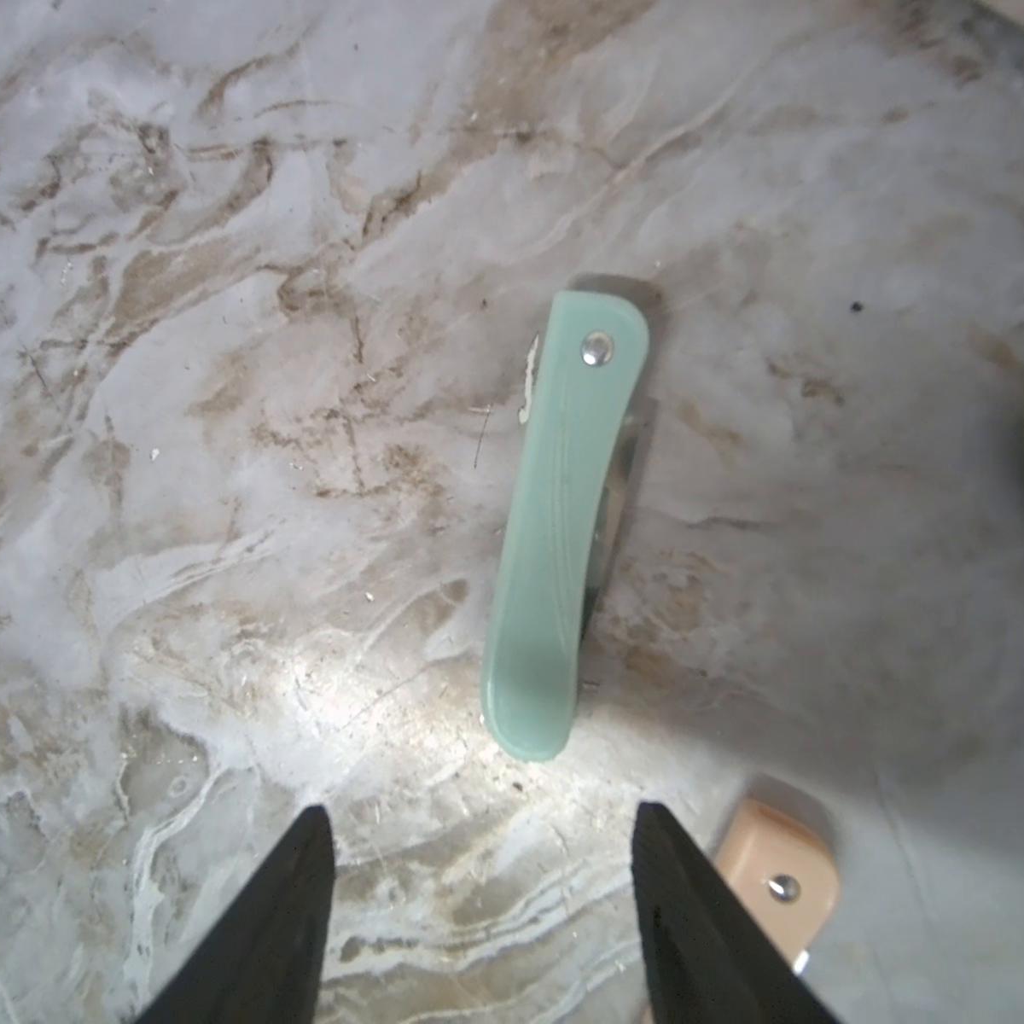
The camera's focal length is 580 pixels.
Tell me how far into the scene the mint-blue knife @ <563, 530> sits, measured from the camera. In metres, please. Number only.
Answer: 0.13
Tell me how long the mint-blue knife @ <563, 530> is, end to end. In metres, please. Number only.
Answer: 0.10
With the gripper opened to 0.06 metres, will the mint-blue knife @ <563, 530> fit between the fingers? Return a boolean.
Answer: True
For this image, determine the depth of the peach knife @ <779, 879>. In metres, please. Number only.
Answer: 0.12
